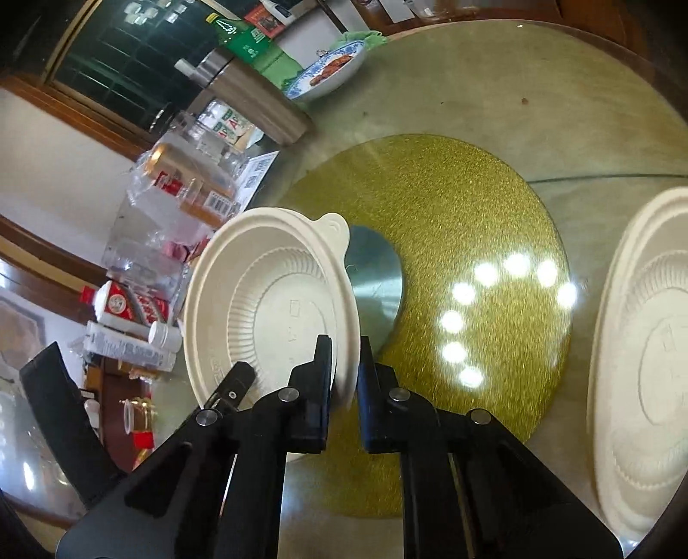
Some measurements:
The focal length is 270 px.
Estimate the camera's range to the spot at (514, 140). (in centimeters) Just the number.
16.6
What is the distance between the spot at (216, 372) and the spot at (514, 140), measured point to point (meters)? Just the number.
0.300
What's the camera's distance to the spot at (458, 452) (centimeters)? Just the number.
6.3
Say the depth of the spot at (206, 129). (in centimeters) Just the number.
36.6
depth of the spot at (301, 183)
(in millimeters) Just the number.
286
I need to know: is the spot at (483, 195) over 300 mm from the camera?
nope
